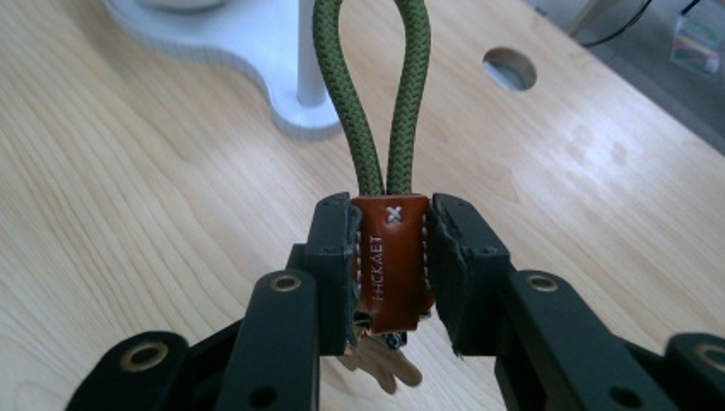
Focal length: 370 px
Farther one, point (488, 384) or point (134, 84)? Point (134, 84).
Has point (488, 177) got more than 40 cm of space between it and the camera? No.
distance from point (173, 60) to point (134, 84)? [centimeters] 3.3 cm.
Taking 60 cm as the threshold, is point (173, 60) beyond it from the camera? No.
